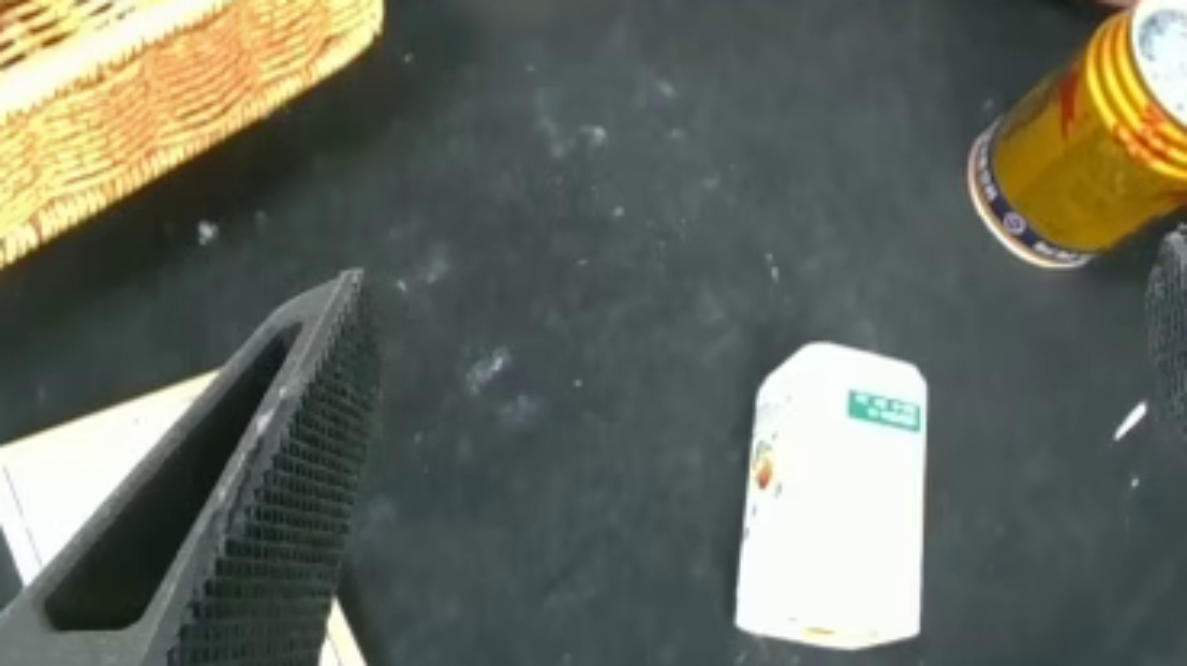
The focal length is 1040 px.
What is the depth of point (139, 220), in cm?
29.3
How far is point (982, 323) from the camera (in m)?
0.378
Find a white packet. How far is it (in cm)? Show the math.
Position in the image: (834, 535)
Edges: (748, 490), (925, 501)
Size in the image = sqrt((925 - 748)^2 + (501 - 490)^2) = 177 px
Physical size: about 5.1 cm
Distance = focal length * physical size / size in the image = 1040 * 5.1 / 177 = 30.0 cm
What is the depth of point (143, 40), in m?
0.244
